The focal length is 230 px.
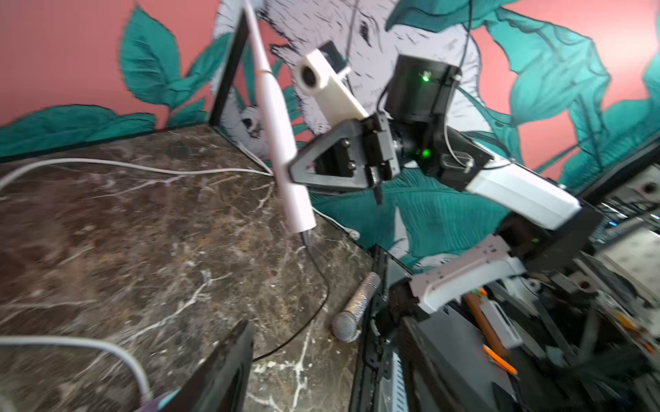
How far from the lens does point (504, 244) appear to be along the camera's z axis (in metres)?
0.40

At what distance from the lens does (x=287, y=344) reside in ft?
1.43

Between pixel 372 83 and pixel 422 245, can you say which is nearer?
pixel 372 83

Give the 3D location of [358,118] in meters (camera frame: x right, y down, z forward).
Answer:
(0.034, -0.076, 0.231)

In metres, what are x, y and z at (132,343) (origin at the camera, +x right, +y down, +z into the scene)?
(-0.265, 0.186, 0.319)

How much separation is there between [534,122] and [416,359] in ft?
2.44

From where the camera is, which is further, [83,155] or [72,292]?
[83,155]

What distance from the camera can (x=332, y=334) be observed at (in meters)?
0.50

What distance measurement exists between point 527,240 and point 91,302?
2.151ft

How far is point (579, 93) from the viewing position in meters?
0.53

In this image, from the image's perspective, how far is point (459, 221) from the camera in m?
0.74

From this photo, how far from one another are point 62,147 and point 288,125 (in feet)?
1.84

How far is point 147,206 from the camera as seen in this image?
1.536 ft

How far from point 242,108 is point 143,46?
328 millimetres

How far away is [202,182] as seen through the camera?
590 millimetres

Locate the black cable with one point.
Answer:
(326,286)

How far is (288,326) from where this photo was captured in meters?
0.46

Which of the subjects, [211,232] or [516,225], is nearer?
[516,225]
